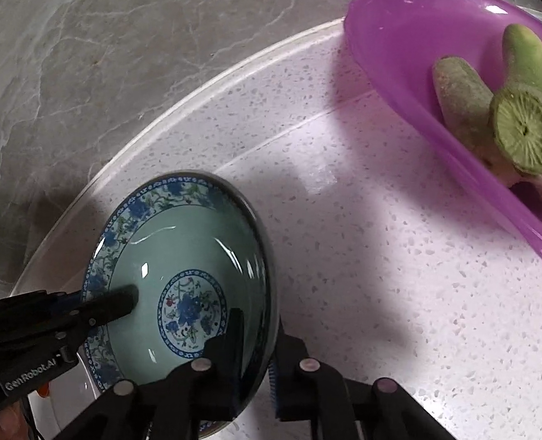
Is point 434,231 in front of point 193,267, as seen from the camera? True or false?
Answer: true
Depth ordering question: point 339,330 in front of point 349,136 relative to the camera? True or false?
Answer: true
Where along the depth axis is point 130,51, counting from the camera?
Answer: Estimated at 4.0 inches.
